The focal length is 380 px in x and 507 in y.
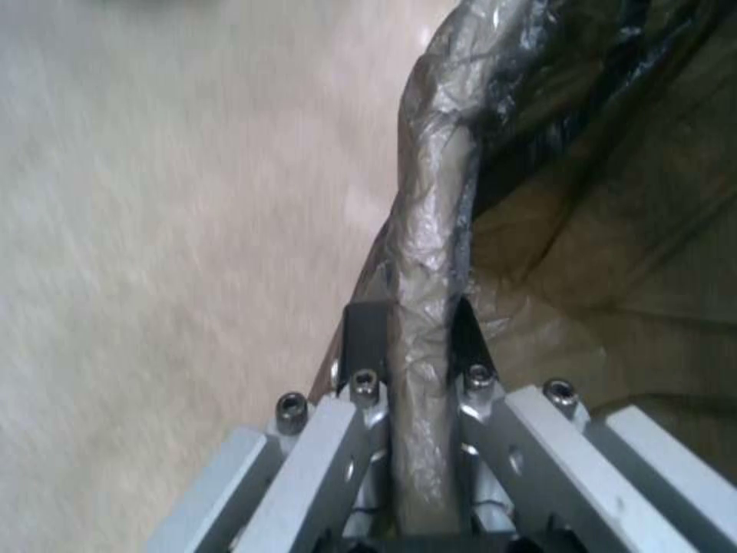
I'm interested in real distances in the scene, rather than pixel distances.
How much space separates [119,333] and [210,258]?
0.340 ft

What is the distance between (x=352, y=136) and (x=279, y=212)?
0.18 meters

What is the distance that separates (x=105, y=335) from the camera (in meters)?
0.35

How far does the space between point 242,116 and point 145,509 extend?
375 millimetres

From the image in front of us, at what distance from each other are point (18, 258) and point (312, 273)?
0.28 metres

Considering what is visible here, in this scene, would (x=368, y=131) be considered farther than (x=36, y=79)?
Yes

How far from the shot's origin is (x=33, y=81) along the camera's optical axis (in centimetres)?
42.6

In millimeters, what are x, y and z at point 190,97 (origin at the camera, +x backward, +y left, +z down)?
(-496, 235, -183)

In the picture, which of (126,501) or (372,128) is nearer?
(126,501)

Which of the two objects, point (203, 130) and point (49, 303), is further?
point (203, 130)

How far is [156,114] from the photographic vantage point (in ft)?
1.53

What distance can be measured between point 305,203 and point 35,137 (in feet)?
0.97

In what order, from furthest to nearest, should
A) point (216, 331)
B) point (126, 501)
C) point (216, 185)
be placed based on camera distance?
point (216, 185), point (216, 331), point (126, 501)

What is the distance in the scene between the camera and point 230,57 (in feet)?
1.82

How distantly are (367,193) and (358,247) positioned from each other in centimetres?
8.4

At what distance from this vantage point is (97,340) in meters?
0.34

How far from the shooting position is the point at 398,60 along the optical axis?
70.8 cm

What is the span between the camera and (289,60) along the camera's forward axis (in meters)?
0.60

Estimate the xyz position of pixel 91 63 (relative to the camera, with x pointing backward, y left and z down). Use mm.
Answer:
(-466, 347, -206)

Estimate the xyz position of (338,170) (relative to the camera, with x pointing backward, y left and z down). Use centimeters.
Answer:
(-53.8, 4.0, -11.9)

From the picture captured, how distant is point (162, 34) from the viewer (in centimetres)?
52.8

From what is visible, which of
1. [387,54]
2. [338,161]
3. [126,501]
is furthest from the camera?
[387,54]

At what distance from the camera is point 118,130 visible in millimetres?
438
